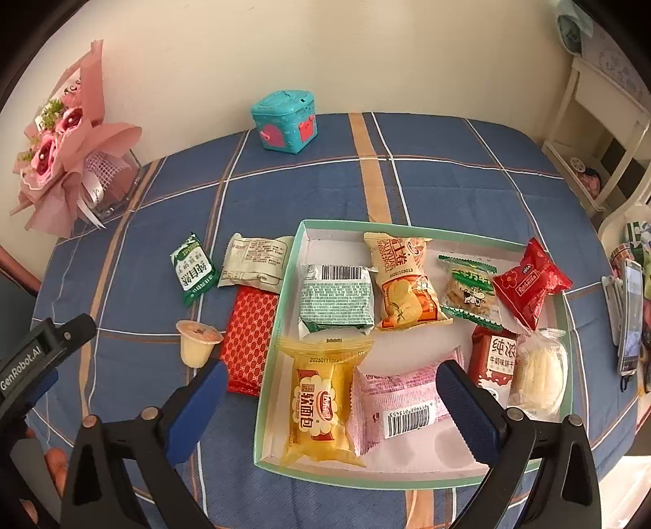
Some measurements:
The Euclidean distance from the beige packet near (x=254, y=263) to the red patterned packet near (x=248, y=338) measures 73 mm.
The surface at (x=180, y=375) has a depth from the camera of 212 mm.
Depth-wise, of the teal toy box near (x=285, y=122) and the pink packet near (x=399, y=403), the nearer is the pink packet.
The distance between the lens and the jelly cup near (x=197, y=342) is 194 mm.
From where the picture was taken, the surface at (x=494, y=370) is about 164 mm away.
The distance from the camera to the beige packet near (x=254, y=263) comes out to 235 mm.
